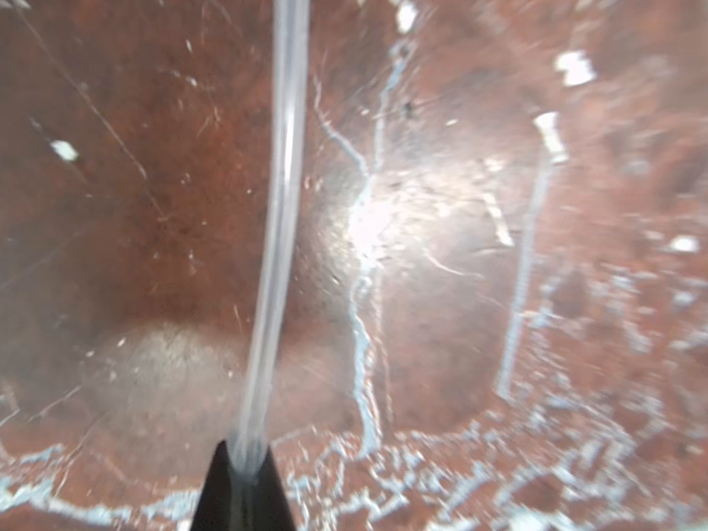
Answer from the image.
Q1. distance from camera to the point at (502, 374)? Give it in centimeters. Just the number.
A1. 14.4

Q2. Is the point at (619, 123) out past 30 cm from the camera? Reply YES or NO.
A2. NO

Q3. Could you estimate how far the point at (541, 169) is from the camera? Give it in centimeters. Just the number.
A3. 12.2

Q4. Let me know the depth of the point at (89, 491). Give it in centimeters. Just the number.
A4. 12.7

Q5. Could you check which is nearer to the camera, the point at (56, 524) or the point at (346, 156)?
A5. point at (346, 156)

